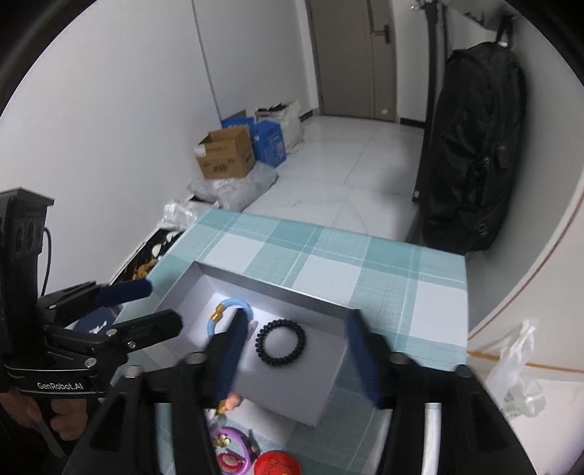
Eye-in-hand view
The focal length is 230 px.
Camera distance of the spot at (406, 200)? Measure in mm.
1028 mm

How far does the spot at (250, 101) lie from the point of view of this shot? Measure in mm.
1396 mm

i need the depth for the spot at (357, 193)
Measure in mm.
1117 mm

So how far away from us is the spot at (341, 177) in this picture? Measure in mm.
1242 mm

